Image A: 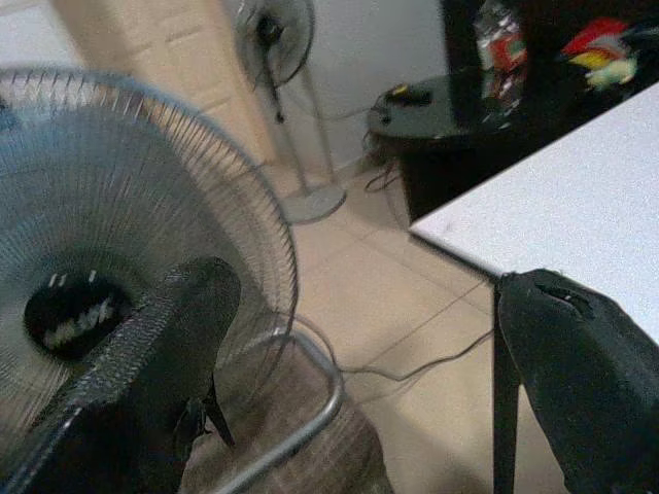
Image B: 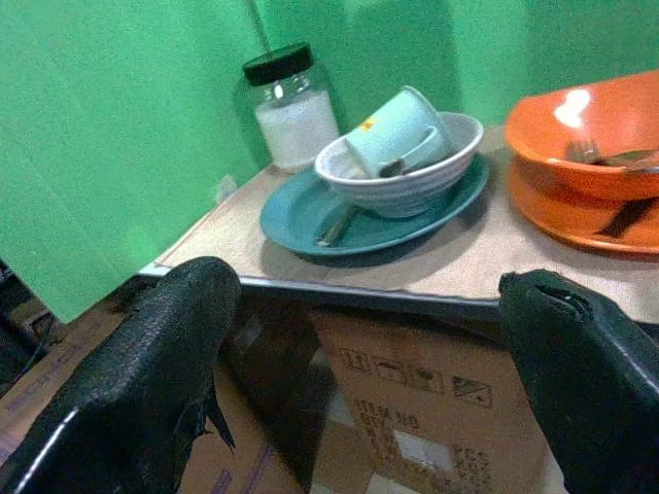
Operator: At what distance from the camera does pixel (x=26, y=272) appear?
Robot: 15.9 in.
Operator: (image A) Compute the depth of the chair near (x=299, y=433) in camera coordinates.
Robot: 19.3 in.
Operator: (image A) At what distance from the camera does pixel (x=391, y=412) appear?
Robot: 35.8 in.
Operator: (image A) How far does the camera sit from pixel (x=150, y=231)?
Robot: 14.1 in.
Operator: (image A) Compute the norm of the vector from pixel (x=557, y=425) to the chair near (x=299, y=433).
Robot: 18.1 in.
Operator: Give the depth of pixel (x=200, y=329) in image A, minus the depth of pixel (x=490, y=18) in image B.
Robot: -15.1 in.
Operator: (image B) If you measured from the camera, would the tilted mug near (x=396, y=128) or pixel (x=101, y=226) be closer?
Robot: The tilted mug near (x=396, y=128).
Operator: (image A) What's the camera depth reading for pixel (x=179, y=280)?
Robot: 3.2 in.
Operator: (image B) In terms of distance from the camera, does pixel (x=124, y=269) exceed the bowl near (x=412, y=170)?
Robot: Yes.
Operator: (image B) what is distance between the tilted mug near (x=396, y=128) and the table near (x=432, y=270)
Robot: 5.3 in.
